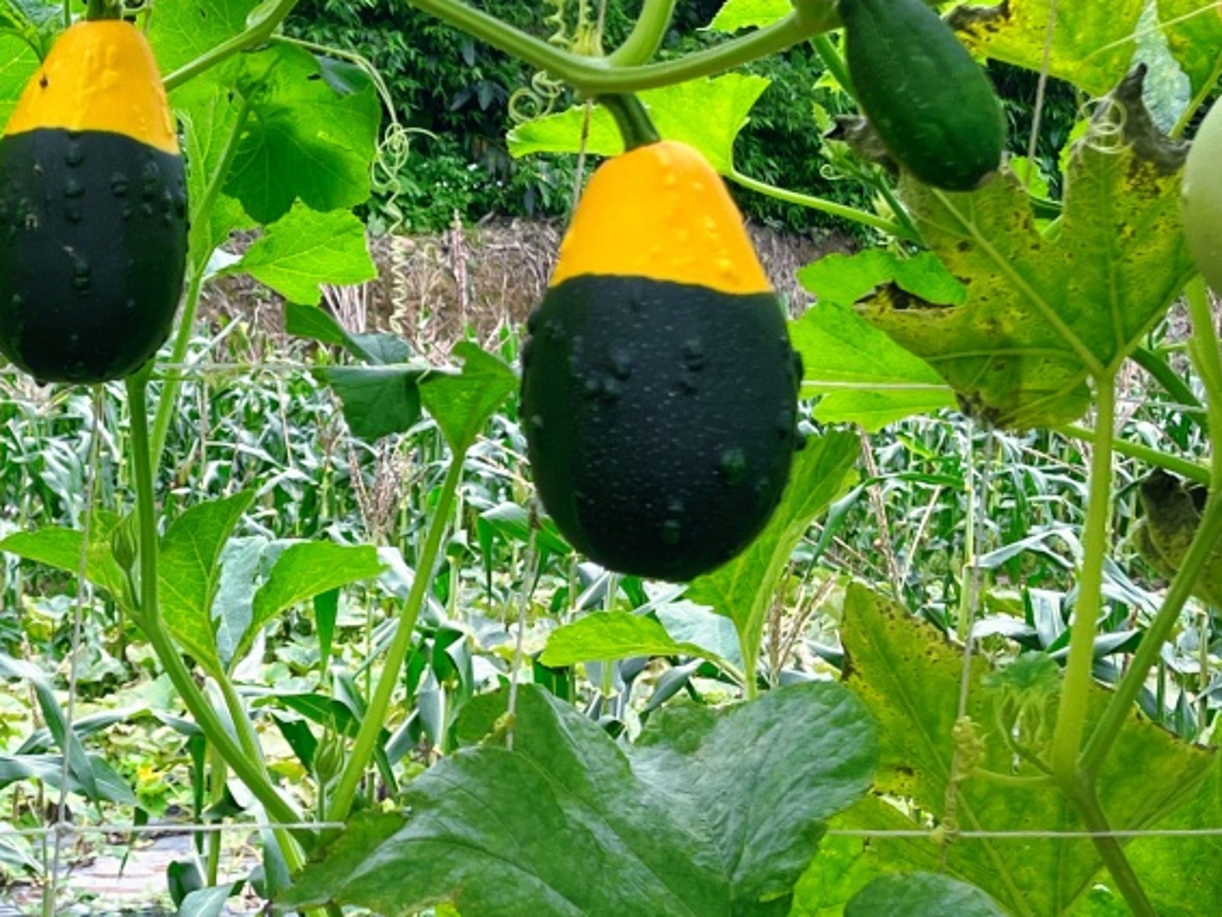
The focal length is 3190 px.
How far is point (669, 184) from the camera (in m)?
0.990
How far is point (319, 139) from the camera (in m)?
1.424
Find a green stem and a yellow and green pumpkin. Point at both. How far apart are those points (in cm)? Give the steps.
Green stem: pixel (189, 686), depth ~ 132.2 cm
Yellow and green pumpkin: pixel (658, 370), depth ~ 97.8 cm
Offset across the image ~ 19.7 cm
Depth offset = 132.2 - 97.8 = 34.4 cm
Straight-line distance = sqrt(offset across the image**2 + depth offset**2) = sqrt(19.7**2 + 34.4**2) = 39.6 cm
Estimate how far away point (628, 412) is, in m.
0.979
